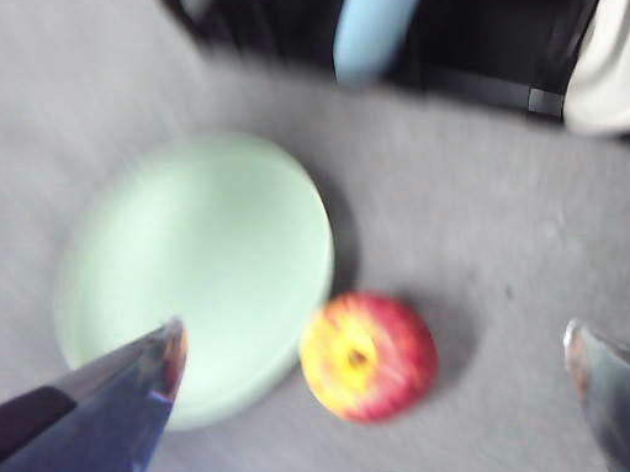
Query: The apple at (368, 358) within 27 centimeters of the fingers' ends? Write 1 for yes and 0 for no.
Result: 1
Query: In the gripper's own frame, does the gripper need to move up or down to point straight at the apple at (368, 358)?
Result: down
